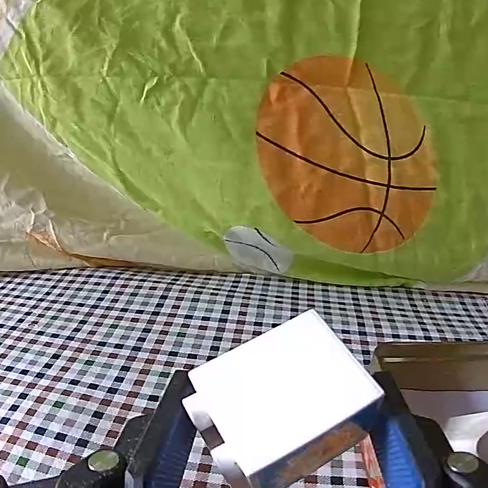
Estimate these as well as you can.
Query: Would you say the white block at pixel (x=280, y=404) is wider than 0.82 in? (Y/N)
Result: Y
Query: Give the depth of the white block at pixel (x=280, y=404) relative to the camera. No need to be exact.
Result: About 9 cm.
